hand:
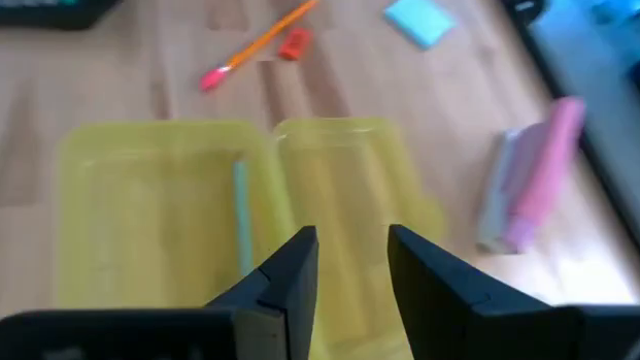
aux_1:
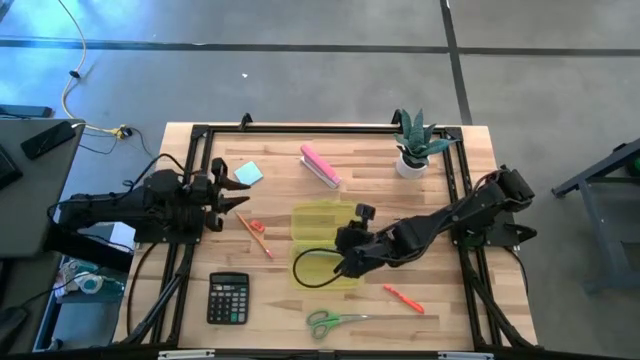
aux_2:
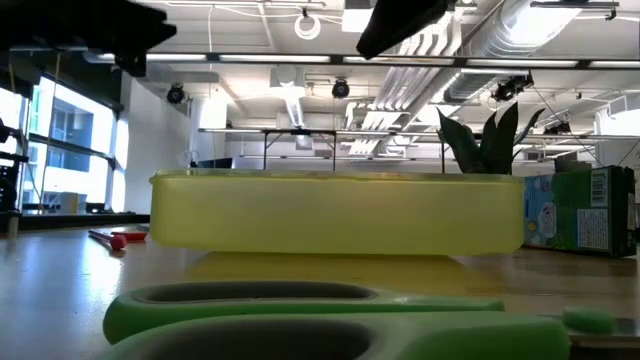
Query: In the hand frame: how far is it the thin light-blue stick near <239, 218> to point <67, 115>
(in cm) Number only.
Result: 16.5
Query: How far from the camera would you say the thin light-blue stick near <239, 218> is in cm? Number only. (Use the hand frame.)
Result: 27.8
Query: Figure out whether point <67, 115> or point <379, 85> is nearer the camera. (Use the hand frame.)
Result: point <67, 115>
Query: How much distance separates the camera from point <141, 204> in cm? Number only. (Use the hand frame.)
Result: 26.4
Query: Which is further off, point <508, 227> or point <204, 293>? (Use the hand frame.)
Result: point <508, 227>
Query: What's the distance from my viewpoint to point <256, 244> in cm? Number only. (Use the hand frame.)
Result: 27.6
